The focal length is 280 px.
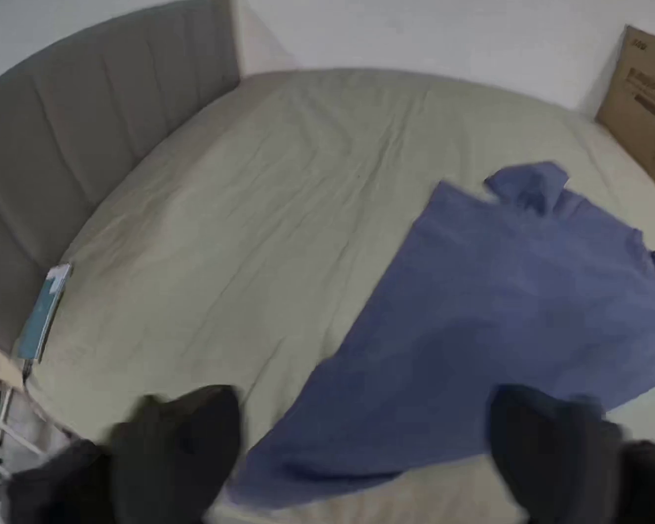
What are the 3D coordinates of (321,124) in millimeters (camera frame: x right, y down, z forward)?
(-18, -288, 544)

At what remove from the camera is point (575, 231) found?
317 mm

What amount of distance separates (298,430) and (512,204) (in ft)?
1.354

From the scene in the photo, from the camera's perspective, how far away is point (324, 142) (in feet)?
1.601

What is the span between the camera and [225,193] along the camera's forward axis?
0.416 meters

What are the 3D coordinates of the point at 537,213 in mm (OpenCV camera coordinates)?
(317, -76, 343)

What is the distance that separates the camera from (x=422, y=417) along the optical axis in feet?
0.669

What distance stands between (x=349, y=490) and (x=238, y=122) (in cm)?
69.7

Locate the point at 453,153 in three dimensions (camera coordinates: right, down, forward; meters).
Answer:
(0.223, -0.200, 0.449)

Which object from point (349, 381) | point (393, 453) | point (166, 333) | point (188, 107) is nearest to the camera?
point (393, 453)

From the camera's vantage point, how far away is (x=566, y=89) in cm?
69.2

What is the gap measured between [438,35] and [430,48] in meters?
0.060

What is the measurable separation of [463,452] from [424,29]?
1.133 metres

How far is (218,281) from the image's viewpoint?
31.1 centimetres

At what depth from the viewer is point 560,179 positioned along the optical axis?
356 millimetres

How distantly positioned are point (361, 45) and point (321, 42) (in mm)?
145

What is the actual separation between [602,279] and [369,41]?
100.9cm

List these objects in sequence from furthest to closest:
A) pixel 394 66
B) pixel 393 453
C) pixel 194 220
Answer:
pixel 394 66
pixel 194 220
pixel 393 453

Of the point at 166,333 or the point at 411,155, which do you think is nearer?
the point at 166,333

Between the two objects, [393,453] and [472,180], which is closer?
[393,453]

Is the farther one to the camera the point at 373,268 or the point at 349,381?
the point at 373,268

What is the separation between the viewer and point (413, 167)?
422 millimetres

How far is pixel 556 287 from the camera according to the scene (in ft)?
0.865
